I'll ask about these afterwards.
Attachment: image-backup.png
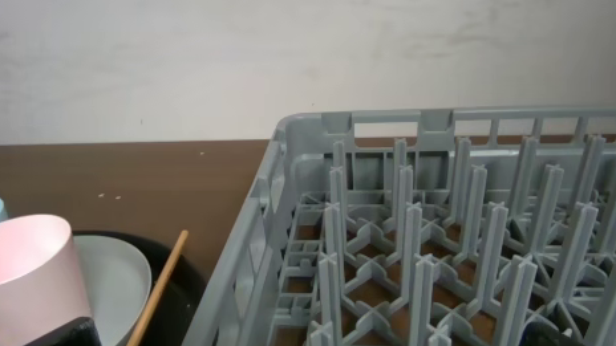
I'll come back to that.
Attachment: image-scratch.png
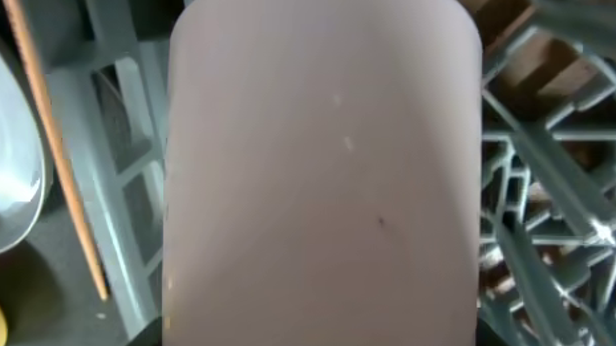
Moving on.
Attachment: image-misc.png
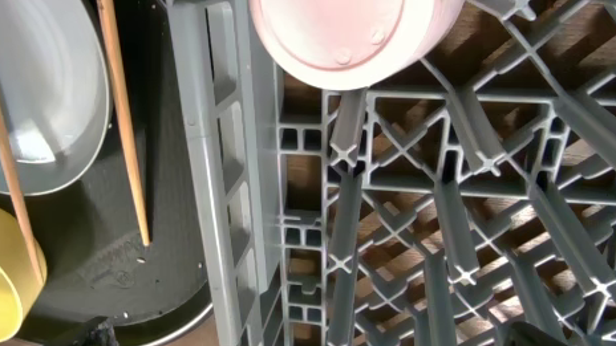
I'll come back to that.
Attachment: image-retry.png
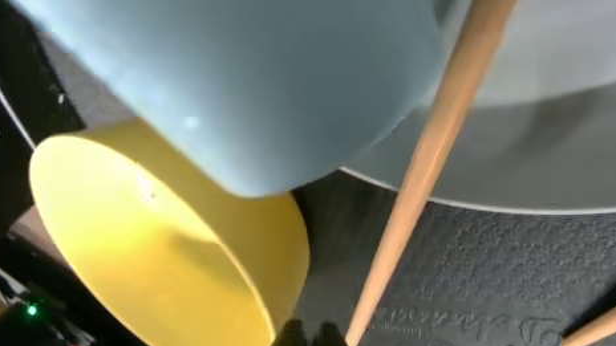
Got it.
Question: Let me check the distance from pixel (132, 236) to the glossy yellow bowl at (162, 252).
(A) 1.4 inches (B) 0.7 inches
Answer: B

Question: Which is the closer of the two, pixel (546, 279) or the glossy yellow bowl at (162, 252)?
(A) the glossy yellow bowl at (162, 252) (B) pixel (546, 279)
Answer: B

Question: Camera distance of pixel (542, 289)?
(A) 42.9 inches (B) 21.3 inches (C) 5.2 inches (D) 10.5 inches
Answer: C

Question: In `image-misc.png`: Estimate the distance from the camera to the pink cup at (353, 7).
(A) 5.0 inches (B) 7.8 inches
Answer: A

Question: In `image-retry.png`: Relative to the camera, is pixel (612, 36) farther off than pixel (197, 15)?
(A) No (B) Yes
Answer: B

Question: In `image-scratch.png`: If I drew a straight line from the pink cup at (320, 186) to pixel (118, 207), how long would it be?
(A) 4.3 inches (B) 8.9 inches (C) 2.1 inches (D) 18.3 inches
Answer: A

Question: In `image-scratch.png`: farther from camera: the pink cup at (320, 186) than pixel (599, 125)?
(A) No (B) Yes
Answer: A

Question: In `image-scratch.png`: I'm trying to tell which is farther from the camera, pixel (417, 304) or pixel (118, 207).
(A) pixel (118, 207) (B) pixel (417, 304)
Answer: A

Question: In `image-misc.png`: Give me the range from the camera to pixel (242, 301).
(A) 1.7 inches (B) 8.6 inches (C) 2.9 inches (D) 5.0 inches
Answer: B

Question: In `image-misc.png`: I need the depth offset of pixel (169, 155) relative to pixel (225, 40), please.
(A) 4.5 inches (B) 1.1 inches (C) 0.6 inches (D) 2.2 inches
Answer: A

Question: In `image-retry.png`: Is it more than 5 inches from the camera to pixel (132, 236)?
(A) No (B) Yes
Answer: B

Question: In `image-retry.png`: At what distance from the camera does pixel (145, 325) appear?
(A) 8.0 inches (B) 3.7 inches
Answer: A

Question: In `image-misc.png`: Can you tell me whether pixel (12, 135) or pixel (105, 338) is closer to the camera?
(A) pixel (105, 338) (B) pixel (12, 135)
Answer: A

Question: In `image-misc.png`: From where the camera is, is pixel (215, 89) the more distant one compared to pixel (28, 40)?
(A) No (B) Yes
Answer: A

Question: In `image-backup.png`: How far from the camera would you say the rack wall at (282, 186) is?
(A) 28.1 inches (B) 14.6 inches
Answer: B

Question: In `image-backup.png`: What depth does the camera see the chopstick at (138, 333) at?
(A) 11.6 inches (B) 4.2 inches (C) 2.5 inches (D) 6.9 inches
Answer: A

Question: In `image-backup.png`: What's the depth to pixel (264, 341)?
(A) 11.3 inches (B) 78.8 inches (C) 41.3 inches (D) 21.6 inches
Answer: A

